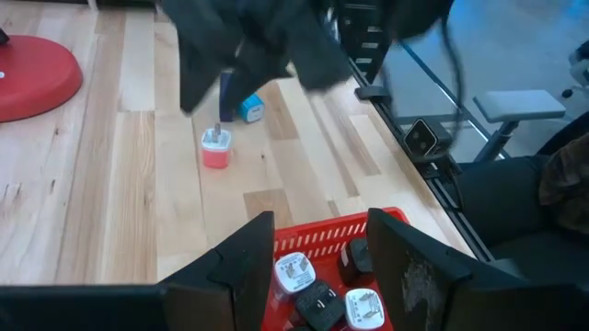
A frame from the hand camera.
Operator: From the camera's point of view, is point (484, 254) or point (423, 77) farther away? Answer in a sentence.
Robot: Point (423, 77), it's more distant.
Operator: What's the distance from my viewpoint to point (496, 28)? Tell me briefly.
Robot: 129.4 in, roughly.
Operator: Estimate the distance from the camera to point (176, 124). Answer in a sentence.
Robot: I'd say 14.7 in.
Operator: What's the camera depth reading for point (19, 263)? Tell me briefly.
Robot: Depth: 9.6 in.
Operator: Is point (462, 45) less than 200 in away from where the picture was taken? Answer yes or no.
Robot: Yes
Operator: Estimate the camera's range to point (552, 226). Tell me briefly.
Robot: Depth: 27.3 in.
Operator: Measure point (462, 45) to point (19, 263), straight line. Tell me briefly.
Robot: About 134.7 in apart.
